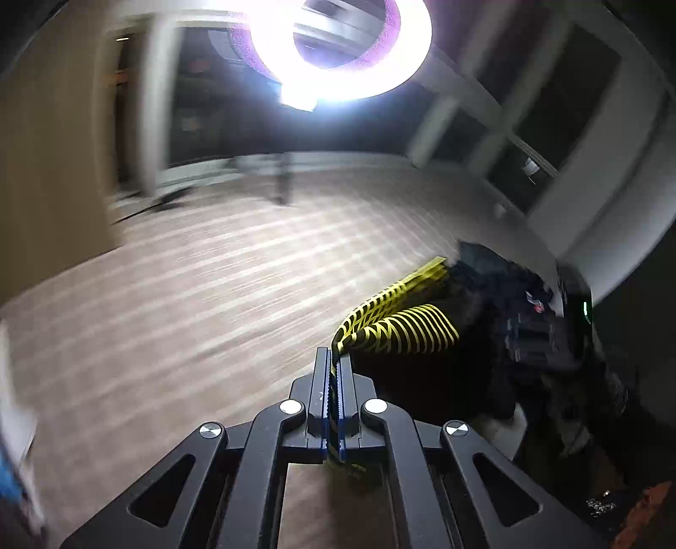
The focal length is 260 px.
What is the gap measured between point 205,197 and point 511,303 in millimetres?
619

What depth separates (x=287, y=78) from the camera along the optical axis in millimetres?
335

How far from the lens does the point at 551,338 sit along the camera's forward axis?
0.215 m

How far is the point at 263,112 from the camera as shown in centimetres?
45.5

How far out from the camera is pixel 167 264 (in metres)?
0.310

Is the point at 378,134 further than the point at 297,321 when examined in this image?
Yes

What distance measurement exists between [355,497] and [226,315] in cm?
26.8

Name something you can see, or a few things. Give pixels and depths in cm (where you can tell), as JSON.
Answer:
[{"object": "bed cover", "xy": [211, 287], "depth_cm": 31.6}, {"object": "bright ring lamp", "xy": [338, 46]}]

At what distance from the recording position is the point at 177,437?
19.5 centimetres

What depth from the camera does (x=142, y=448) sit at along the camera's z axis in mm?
170

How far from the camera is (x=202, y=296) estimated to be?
0.997 feet

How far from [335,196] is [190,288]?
14.45 inches

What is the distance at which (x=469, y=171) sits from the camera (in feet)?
3.913

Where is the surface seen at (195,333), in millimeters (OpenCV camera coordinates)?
(-167, 58, 272)

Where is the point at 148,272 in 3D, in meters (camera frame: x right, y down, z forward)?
(-0.259, -0.018, 0.291)

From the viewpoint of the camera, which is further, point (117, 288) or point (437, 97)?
point (437, 97)

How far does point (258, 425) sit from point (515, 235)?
1.167 meters

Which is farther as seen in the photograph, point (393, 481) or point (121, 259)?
point (121, 259)
